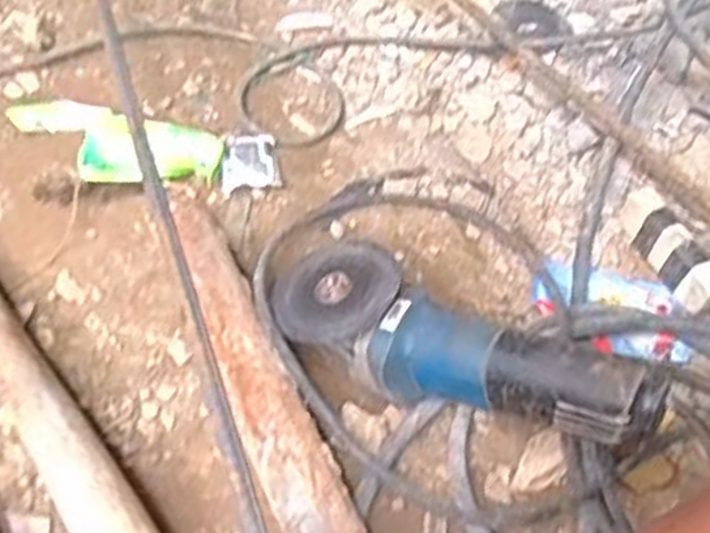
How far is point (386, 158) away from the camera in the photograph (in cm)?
78.8

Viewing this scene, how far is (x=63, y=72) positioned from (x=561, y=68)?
0.49 m

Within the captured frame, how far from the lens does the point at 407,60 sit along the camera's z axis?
85.9cm

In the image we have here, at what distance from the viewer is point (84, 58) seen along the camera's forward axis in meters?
0.83

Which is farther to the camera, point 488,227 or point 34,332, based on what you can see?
point 488,227

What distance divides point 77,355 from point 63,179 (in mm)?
169

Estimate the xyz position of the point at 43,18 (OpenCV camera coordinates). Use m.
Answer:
(-0.314, -0.250, 0.859)

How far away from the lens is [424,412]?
62.8cm

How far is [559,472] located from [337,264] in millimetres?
220

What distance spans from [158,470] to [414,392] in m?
0.19

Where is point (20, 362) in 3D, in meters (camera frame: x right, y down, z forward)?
(-0.229, 0.066, 0.590)

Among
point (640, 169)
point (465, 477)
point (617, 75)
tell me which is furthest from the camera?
point (617, 75)

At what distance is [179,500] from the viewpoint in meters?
0.60

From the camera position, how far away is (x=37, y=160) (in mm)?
751

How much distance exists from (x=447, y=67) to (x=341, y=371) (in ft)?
1.18

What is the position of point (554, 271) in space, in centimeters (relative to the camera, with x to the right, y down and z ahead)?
(16.9, 0.4, 72.0)

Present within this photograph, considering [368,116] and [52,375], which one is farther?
[368,116]

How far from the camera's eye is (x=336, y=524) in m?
0.53

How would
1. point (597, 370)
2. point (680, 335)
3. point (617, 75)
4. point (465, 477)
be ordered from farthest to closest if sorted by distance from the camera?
point (617, 75) > point (680, 335) > point (465, 477) > point (597, 370)

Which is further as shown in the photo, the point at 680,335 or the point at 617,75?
the point at 617,75

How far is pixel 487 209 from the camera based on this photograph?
2.485 ft

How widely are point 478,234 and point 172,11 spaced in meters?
0.41

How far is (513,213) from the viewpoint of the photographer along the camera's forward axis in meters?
0.76
